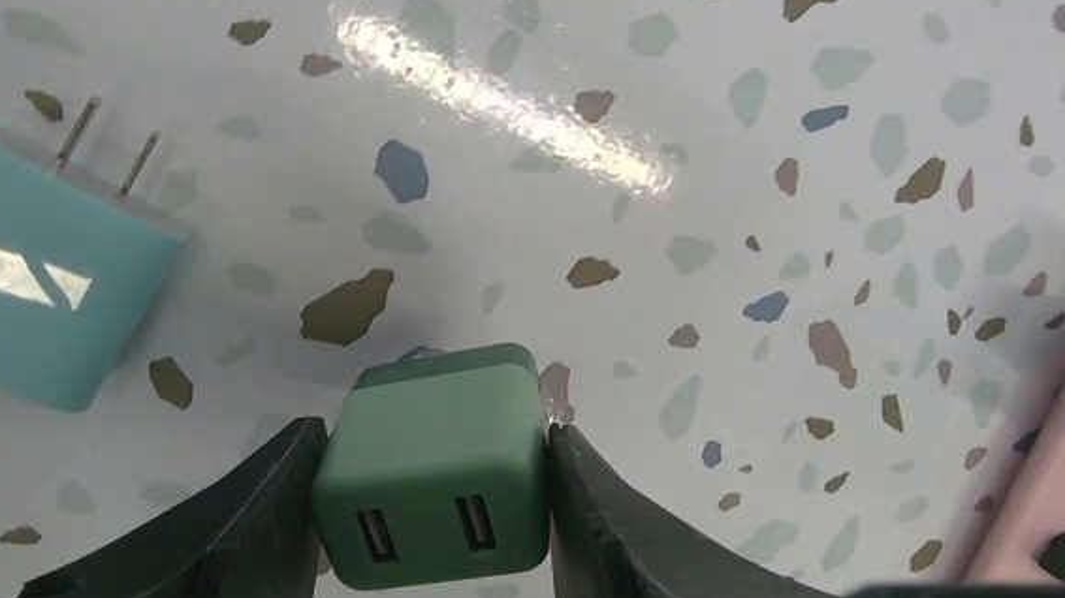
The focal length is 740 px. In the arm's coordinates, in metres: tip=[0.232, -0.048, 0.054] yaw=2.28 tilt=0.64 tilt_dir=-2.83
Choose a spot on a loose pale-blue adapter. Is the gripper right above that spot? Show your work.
Loose pale-blue adapter: pixel (21, 262)
Spot straight below the gripper: (434, 435)
Offset right in the picture ≈ -0.074 m
Offset up in the picture ≈ 0.035 m
Picture right, in the arm's axes = (cos(yaw), sin(yaw)) = (cos(2.28), sin(2.28)) = (-0.651, 0.759)
Picture up, in the arm's axes = (-sin(yaw), cos(yaw)) = (-0.759, -0.651)
Move = offset right × picture right + offset up × picture up = -0.074 × (-0.651, 0.759) + 0.035 × (-0.759, -0.651) = (0.022, -0.079) m
Target = tip + move = (0.232, -0.048) + (0.022, -0.079) = (0.254, -0.127) m
Length of the move = √(0.022² + (-0.079)²) = 0.082 m
Lined up (within 0.02 m)? 0.082 ≥ 0.02, so no
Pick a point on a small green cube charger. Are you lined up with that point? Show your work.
Small green cube charger: pixel (431, 450)
Spot straight below the gripper: (434, 435)
Offset right in the picture ≈ -0.006 m
Offset up in the picture ≈ 0.007 m, after correcting for the viewing angle (in raw pixels, the point is below the landing spot)
Picture right, in the arm's axes = (cos(yaw), sin(yaw)) = (cos(2.28), sin(2.28)) = (-0.651, 0.759)
Picture up, in the arm's axes = (-sin(yaw), cos(yaw)) = (-0.759, -0.651)
Move = offset right × picture right + offset up × picture up = -0.006 × (-0.651, 0.759) + 0.007 × (-0.759, -0.651) = (-0.001, -0.009) m
Target = tip + move = (0.232, -0.048) + (-0.001, -0.009) = (0.231, -0.057) m
Length of the move = √((-0.001)² + (-0.009)²) = 0.009 m
Lined up (within 0.02 m)? 0.009 < 0.02, so yes
